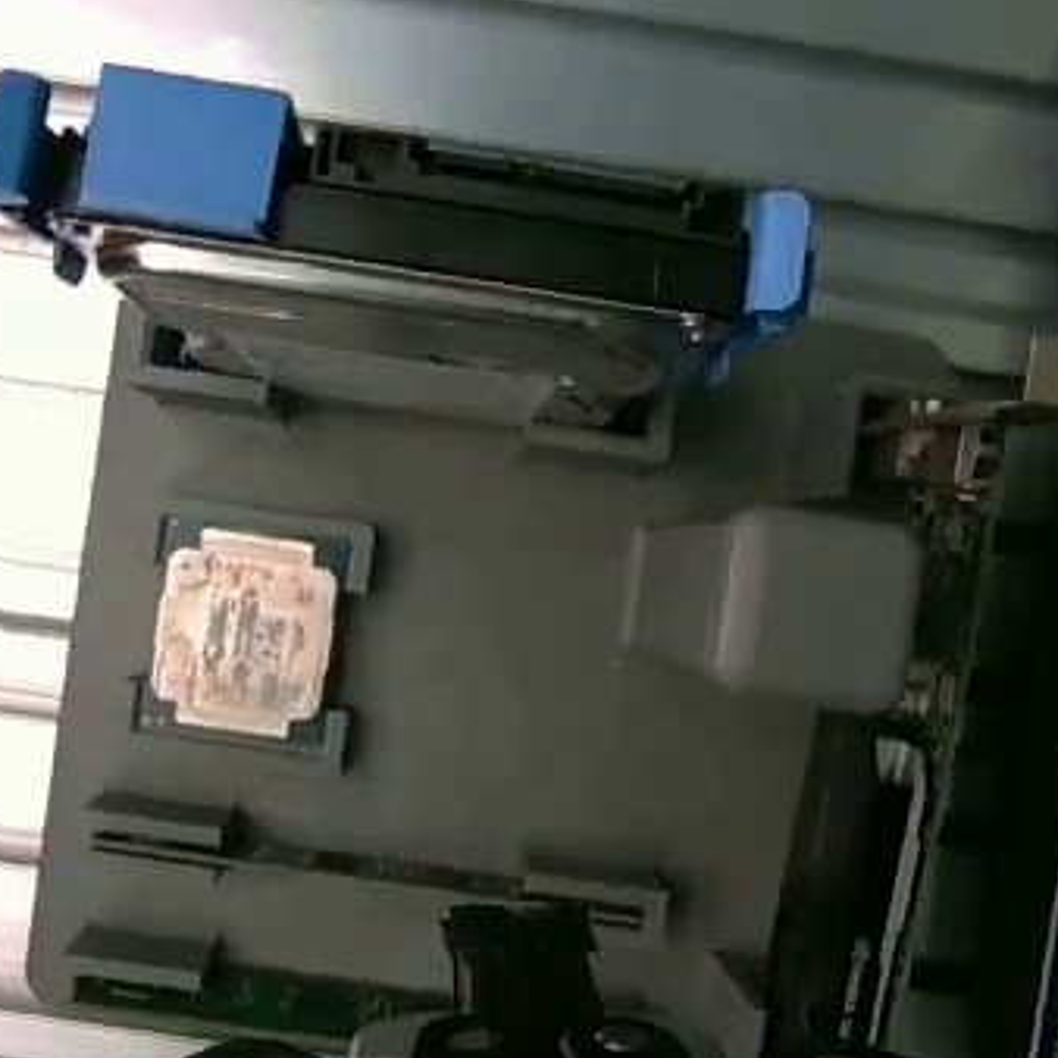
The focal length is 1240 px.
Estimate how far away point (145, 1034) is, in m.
0.328
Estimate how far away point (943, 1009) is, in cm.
33.0
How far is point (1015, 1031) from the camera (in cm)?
31.9
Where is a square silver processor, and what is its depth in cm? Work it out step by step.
Location: (248, 599)
Edge pixels: (230, 732), (258, 537)
Apparent size = sqrt((258 - 230)^2 + (732 - 537)^2) = 197 px
True size: about 4.9 cm
Distance = focal length * true size / apparent size = 1240 * 4.9 / 197 = 30.8 cm
